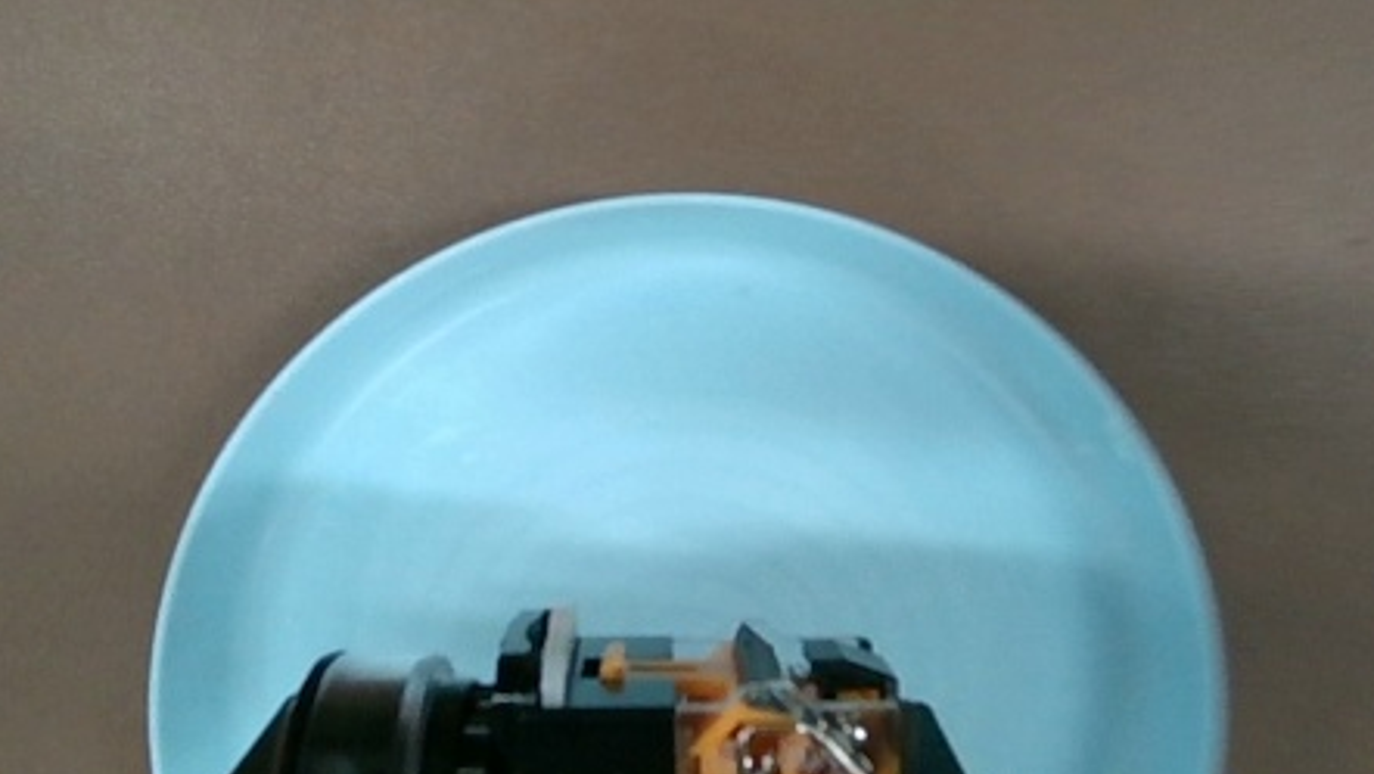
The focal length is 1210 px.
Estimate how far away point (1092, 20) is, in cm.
21.6
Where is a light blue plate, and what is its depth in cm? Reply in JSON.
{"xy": [691, 414], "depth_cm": 21.2}
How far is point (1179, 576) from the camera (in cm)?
20.9
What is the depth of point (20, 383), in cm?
21.6
